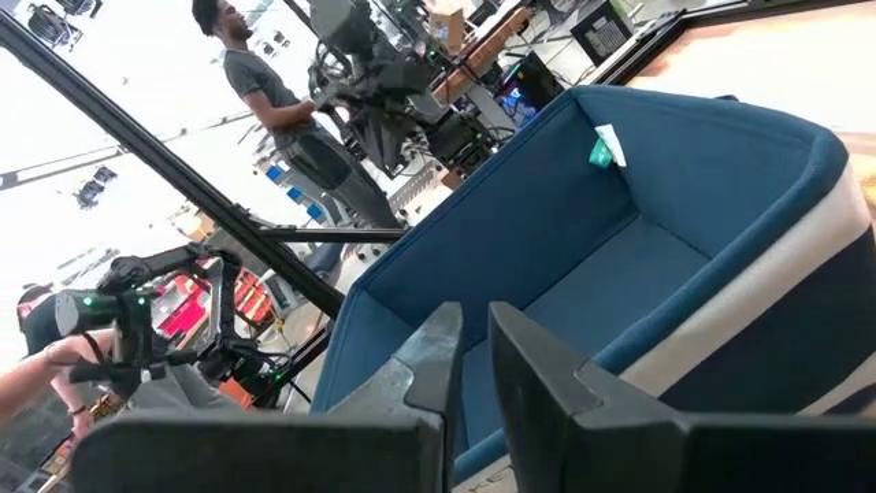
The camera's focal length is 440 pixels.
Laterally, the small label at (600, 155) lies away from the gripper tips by 13 cm right.
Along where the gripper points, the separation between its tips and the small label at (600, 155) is 29 cm.
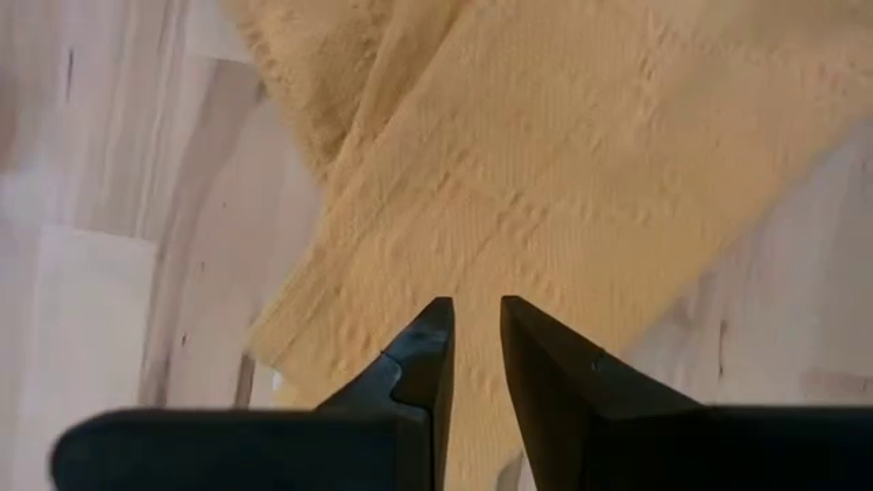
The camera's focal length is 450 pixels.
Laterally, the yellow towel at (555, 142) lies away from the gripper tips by 3 cm right.
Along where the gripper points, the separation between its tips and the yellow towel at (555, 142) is 5 cm.
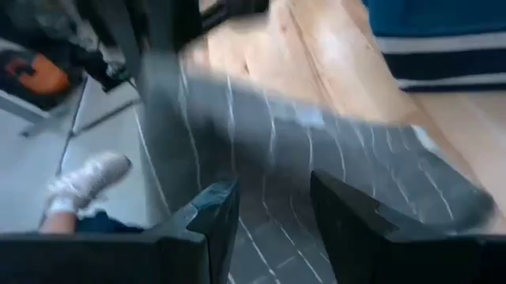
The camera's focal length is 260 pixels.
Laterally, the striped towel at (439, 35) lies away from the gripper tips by 17 cm right.
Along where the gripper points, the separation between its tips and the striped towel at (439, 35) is 17 cm.
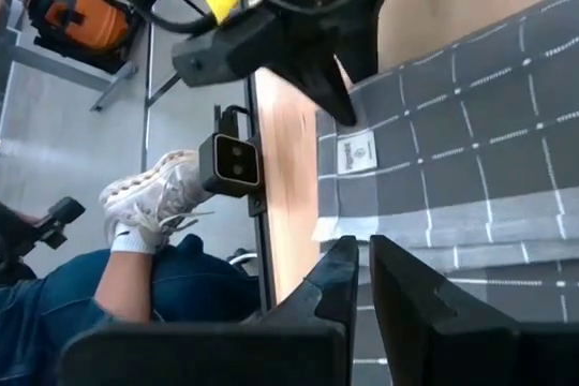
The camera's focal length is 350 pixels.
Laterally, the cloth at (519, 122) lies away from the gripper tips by 9 cm right.
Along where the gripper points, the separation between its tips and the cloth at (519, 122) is 9 cm.
